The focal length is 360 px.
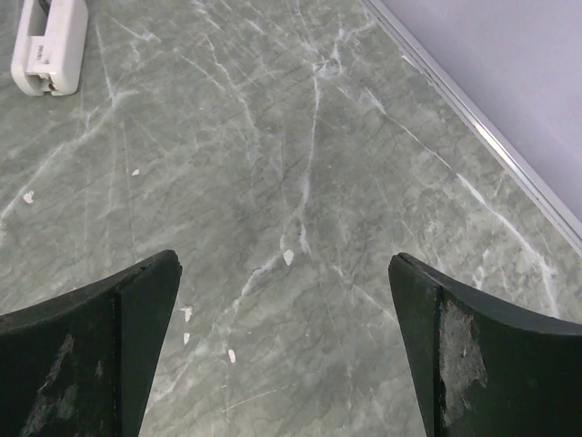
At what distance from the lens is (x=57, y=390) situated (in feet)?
0.24

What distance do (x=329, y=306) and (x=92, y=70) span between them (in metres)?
0.28

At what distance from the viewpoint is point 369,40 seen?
34.1 centimetres

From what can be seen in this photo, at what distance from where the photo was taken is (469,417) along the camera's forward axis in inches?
3.28

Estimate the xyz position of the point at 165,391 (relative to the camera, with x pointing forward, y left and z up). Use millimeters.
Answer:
(218, 81, -108)

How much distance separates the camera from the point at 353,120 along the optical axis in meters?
0.30

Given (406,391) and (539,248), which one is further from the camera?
(539,248)

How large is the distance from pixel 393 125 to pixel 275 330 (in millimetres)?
194

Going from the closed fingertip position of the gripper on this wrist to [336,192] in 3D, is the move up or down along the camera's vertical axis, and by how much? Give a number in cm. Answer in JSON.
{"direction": "up", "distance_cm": 3.5}

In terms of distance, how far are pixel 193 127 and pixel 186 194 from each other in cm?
6.0

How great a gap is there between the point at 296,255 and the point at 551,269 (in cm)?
19.3

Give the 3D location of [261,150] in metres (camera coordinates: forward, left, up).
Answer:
(0.287, 0.029, 0.052)

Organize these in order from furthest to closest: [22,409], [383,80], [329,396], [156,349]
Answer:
[383,80], [329,396], [156,349], [22,409]

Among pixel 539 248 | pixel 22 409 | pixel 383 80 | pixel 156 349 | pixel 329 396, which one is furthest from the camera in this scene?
pixel 383 80

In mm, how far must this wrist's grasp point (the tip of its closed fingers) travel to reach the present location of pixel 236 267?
110

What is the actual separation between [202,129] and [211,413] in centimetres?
20.6

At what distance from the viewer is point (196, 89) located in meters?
0.30

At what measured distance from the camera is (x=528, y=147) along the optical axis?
0.33 meters

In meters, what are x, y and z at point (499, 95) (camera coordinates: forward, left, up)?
(0.335, -0.191, 0.114)

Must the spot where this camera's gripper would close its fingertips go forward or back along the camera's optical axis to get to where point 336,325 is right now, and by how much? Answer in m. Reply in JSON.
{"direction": "forward", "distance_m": 0.091}

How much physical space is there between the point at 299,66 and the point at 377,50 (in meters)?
0.08

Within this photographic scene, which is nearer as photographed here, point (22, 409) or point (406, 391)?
point (22, 409)

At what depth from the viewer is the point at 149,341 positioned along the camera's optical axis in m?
0.12

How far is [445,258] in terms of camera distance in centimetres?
26.4

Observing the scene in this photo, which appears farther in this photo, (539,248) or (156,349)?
(539,248)

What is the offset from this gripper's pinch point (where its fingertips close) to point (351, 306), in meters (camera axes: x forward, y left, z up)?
(0.096, -0.040, -0.045)

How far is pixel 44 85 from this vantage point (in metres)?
0.28
